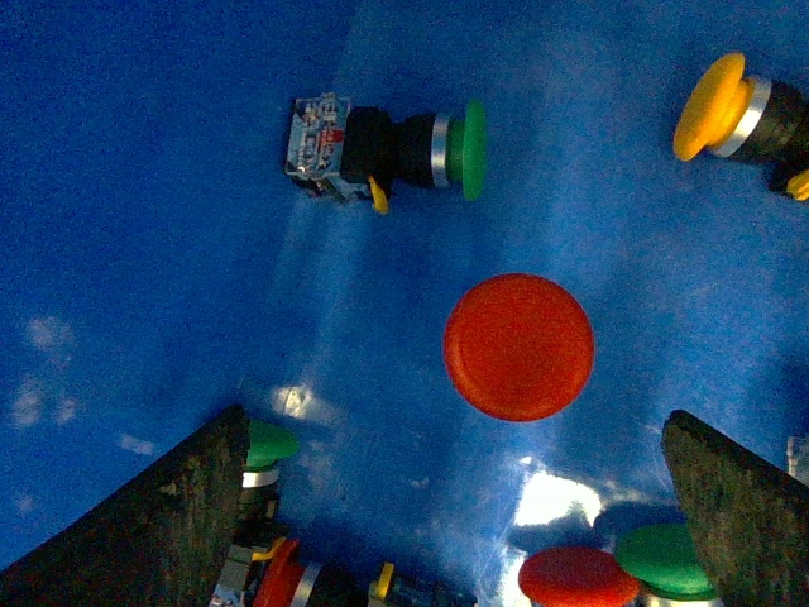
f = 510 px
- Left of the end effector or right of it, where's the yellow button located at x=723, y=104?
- right
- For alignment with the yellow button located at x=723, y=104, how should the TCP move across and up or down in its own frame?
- right 103mm / up 44mm
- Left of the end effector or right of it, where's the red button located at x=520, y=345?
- right
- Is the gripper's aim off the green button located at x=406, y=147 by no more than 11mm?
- no
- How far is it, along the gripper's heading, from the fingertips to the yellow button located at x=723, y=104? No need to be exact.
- 110mm
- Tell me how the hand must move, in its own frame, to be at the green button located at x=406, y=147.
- left 8mm / up 27mm / forward 122mm
